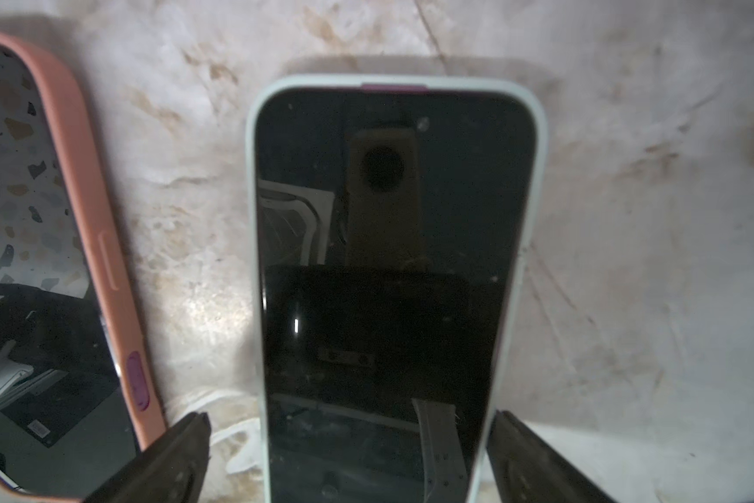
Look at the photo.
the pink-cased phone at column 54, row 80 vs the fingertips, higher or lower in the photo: higher
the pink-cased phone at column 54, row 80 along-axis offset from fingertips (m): 0.02
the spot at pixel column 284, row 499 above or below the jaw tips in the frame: below
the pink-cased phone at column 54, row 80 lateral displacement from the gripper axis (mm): 76 left
